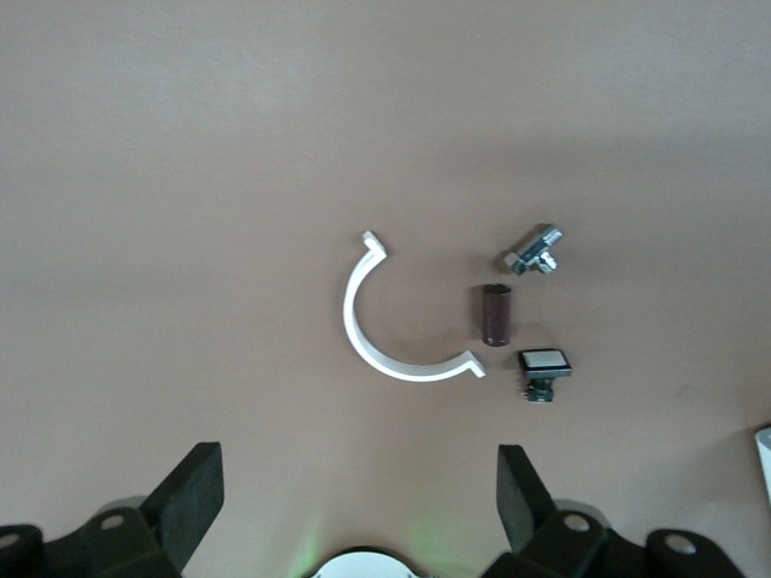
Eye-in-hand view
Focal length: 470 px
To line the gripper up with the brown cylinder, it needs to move 119 millimetres right.
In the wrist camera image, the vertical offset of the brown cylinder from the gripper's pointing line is 35 millimetres up.
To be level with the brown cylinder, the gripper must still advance 313 millimetres.
